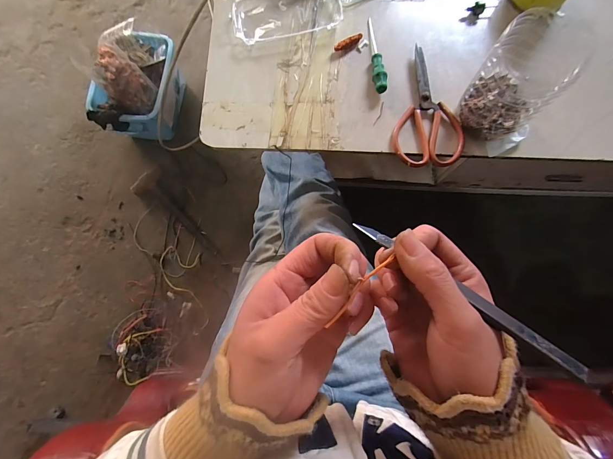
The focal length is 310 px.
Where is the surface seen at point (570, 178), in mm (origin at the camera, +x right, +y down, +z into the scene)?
(609, -117, 712)

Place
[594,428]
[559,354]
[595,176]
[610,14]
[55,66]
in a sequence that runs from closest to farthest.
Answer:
[559,354] < [594,428] < [610,14] < [595,176] < [55,66]

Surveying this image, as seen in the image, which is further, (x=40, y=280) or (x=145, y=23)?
(x=145, y=23)

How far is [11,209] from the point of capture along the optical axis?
0.919 m

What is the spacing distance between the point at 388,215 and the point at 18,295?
105.4 cm

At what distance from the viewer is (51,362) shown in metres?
0.830

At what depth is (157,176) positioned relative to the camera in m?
0.909

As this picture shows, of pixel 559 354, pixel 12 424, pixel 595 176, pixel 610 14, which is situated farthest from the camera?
pixel 12 424

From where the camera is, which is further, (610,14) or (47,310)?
(47,310)

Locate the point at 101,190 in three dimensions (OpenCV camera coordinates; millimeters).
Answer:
(-614, -116, 931)

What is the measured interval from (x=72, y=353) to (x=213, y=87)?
32.08 inches

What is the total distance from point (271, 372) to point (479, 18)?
2.095 ft

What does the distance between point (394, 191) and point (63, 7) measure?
126.3 centimetres

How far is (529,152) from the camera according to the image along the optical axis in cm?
47.3

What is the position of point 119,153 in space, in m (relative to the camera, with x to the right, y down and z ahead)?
(-0.573, -0.234, 0.952)

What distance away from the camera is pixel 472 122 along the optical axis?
44.8cm

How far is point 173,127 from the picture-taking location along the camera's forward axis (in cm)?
92.7

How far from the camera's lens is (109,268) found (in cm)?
88.4

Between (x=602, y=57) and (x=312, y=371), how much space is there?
65.8 centimetres

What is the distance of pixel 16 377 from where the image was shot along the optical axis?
0.821 metres

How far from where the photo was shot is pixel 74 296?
0.870 meters

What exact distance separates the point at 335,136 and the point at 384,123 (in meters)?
0.081

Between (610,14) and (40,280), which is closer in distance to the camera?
(610,14)
